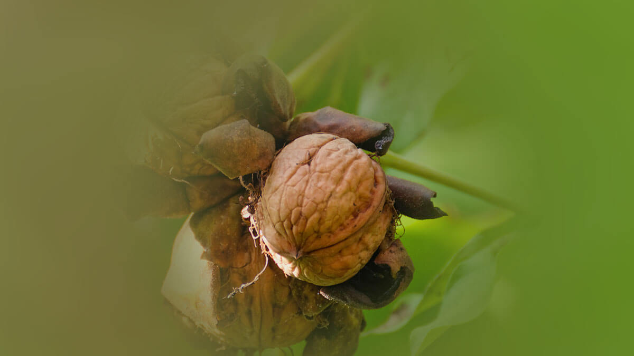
Measured point to point, the blurred leaf at pixel <462, 286> and the withered leaf fragment at pixel <344, 128> are five centimetres apart.
The walnut shell at pixel <323, 208> is roughly three centimetres across.
